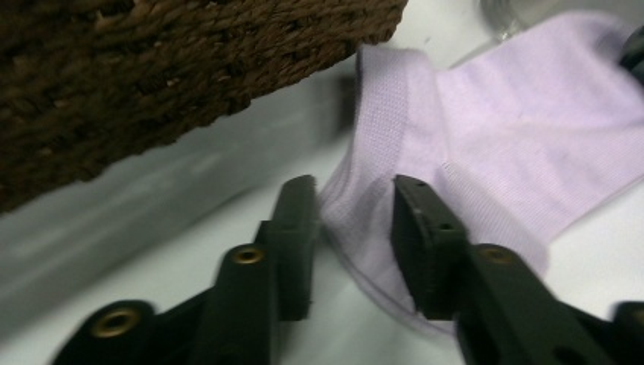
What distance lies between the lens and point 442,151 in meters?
0.105

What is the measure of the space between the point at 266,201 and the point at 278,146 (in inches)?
0.86

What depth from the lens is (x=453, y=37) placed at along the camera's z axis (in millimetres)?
164

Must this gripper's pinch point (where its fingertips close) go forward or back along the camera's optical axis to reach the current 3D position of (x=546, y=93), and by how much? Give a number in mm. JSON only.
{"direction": "forward", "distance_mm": 25}

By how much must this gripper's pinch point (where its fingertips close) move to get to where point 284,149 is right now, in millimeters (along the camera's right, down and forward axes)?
(-24, -18, 9)

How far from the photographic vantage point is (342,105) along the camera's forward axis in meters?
0.134

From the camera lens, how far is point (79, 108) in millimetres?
82

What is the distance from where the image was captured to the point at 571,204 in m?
0.115

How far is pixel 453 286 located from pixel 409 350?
0.042 metres

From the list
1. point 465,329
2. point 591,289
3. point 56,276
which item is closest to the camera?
point 465,329

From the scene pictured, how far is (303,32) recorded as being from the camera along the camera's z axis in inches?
4.37

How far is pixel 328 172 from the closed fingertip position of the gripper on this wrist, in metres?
0.014

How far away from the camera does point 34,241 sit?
95 mm

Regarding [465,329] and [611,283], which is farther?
[611,283]

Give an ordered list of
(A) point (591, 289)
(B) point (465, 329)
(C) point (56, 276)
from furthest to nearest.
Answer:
1. (A) point (591, 289)
2. (C) point (56, 276)
3. (B) point (465, 329)

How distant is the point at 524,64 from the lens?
140 millimetres

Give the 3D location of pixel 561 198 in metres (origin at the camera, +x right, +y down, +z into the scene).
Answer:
(0.084, 0.006, 0.114)

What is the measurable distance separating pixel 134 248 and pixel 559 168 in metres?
0.147

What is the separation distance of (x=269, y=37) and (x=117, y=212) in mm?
73

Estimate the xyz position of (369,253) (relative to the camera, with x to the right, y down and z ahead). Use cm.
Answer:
(1.4, 2.0, 9.3)

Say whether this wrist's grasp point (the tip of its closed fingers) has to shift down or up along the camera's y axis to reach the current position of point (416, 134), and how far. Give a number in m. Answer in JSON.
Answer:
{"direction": "up", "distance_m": 0.021}

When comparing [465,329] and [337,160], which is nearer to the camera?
[465,329]

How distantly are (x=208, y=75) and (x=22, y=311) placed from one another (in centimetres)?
8.2

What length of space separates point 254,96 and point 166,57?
0.038 metres

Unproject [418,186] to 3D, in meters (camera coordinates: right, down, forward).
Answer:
(0.026, 0.001, 0.089)

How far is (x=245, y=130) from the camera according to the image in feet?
0.399
